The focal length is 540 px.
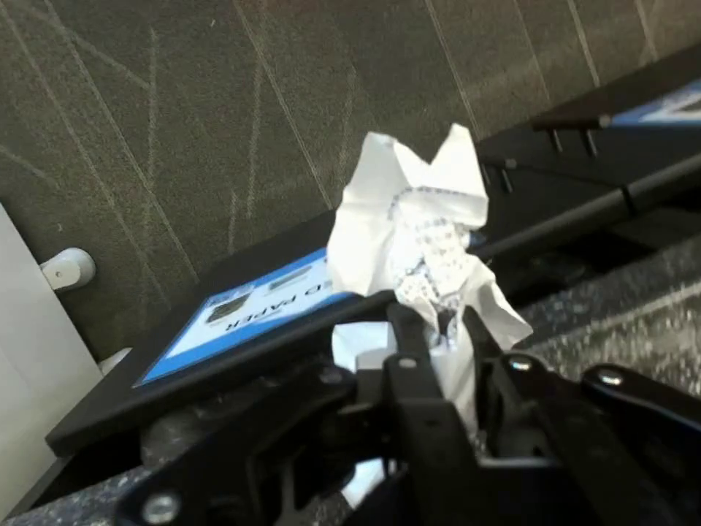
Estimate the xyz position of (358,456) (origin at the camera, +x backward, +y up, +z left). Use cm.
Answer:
(-12.2, -4.4, -0.2)

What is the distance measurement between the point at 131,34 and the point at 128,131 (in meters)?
0.172

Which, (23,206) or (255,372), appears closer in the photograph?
(255,372)

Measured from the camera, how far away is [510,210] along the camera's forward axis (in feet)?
1.403

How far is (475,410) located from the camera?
141 mm

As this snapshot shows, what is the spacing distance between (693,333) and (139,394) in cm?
35.5

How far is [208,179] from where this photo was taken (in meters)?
1.016

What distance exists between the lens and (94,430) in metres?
0.395

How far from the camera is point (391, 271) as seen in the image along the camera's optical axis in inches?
6.43

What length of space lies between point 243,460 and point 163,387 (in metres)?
0.329

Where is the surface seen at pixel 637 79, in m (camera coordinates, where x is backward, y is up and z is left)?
(-0.827, 0.279, -0.434)

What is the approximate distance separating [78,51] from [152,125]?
0.600 feet

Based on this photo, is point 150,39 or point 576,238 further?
point 150,39

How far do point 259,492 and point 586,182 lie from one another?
15.09 inches

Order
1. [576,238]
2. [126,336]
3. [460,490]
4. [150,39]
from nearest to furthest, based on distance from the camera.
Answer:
[460,490] < [576,238] < [150,39] < [126,336]

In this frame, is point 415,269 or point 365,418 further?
point 415,269

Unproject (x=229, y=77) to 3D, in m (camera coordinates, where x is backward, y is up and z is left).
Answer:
(-0.976, 0.339, 0.221)

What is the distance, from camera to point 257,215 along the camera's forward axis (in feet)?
3.370

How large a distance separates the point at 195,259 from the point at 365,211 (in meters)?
0.930

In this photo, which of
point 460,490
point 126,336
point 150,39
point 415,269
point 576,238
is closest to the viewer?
point 460,490

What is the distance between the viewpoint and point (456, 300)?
0.510ft

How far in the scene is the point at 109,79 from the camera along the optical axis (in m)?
0.982

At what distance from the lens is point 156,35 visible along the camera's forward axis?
3.158 feet
